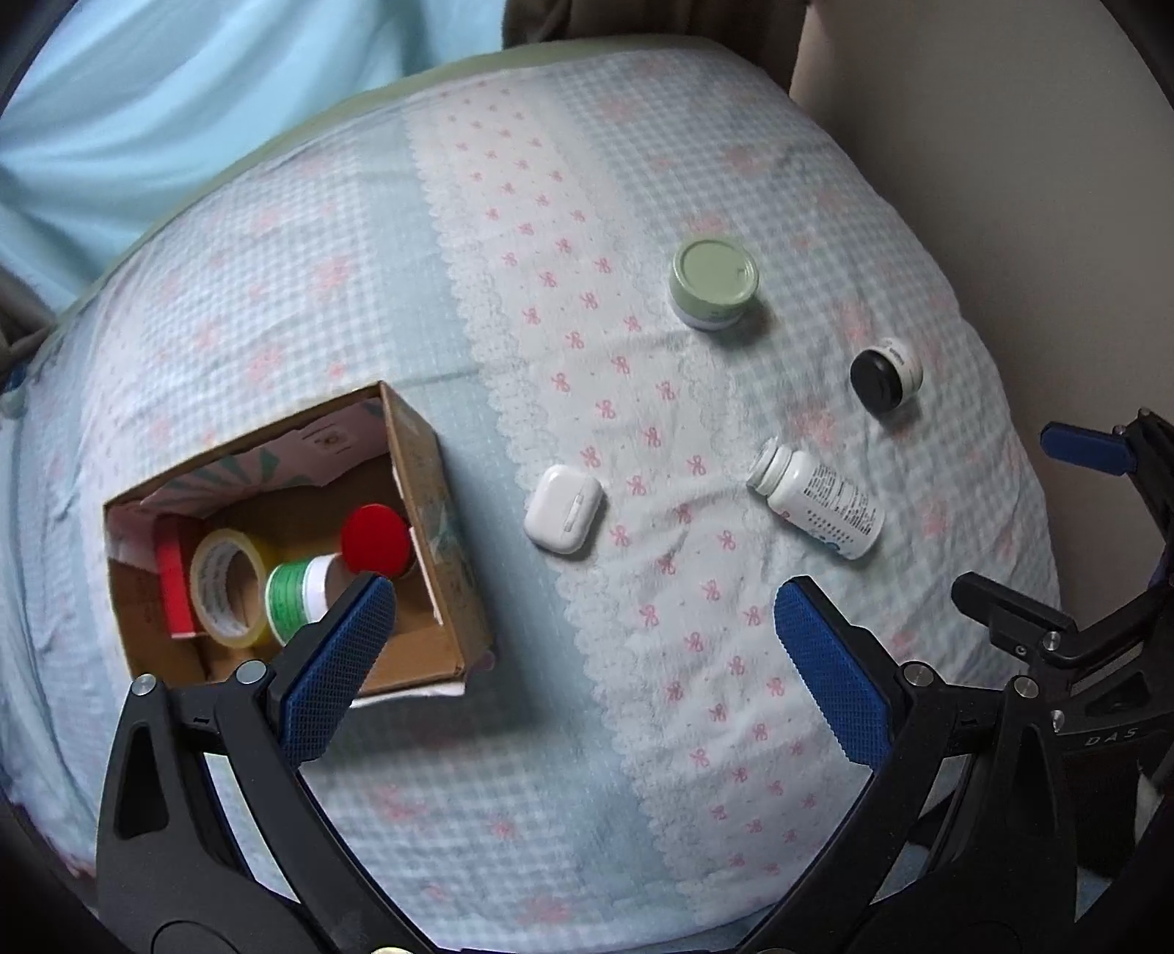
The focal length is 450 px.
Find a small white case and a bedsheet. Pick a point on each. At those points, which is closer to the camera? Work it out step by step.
Small white case: pixel (564, 505), depth ≈ 29.6 cm
Bedsheet: pixel (470, 240), depth ≈ 35.7 cm
Depths: 29.6 < 35.7
Answer: small white case
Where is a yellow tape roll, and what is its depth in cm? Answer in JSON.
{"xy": [213, 558], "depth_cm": 26.7}
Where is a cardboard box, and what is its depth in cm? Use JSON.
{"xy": [287, 485], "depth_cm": 29.5}
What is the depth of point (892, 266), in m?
0.358
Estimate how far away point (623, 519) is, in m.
0.309
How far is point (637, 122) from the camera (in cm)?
39.5
